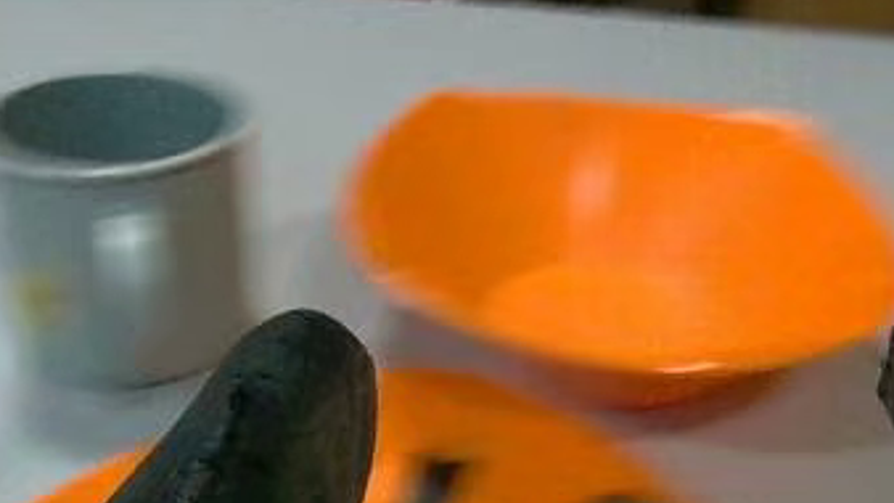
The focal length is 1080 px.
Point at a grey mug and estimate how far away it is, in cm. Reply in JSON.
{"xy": [96, 316], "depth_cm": 30.7}
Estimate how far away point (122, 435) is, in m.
0.309
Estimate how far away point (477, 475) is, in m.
0.285
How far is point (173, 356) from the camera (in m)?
0.322
